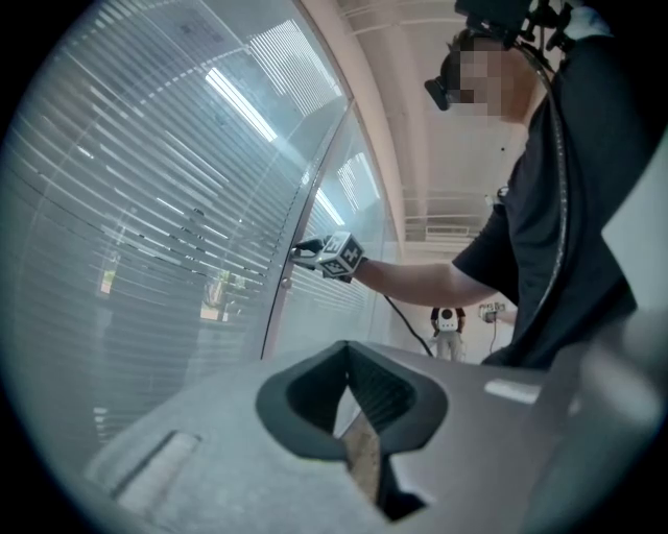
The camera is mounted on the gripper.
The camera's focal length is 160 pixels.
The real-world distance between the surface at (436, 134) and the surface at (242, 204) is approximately 2.55 metres.
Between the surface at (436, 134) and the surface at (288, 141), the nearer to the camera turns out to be the surface at (288, 141).
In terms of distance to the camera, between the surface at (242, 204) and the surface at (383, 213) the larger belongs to the surface at (383, 213).
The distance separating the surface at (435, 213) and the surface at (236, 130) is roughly 3.59 metres.
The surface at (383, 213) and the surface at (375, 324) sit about 1.15 metres from each other.
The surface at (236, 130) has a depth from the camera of 0.29 metres.
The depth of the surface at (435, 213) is 2.92 metres.
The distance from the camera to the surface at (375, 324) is 1.48 metres.
